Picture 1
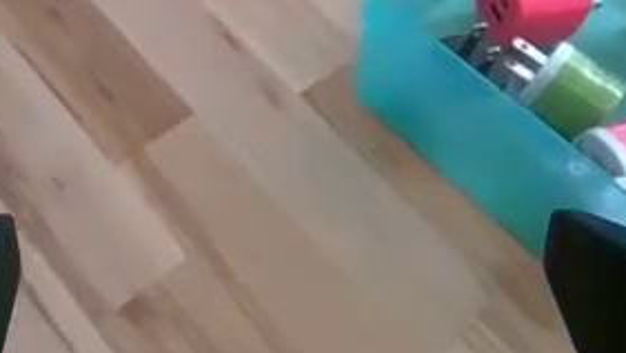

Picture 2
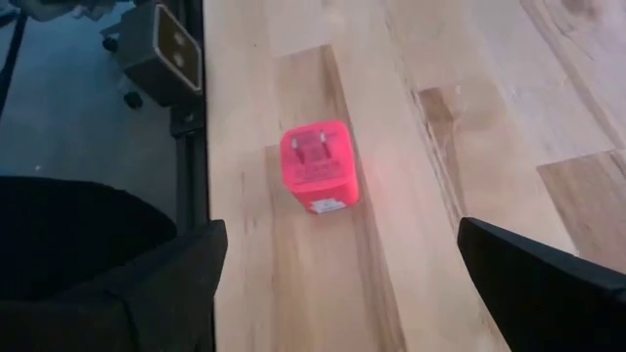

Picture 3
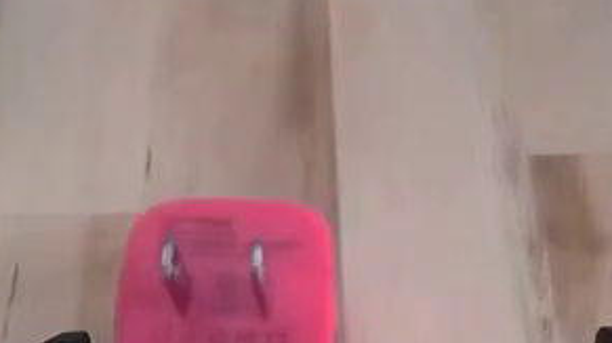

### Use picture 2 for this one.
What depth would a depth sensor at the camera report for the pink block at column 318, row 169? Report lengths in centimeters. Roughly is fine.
~15cm

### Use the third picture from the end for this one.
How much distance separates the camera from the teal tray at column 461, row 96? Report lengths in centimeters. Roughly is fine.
~28cm

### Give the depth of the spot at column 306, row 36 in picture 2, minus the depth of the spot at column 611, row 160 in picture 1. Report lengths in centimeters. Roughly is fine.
-8cm

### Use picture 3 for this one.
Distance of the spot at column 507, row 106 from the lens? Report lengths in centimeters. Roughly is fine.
~17cm

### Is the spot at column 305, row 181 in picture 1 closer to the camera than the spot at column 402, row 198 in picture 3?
no

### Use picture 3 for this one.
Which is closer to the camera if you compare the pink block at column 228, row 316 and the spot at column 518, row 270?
the pink block at column 228, row 316

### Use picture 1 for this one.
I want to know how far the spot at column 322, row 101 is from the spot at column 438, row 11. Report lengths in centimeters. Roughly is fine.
~9cm

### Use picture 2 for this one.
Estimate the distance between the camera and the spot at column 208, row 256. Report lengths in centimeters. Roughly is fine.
~9cm

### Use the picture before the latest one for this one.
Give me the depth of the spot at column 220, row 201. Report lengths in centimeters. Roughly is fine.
~19cm

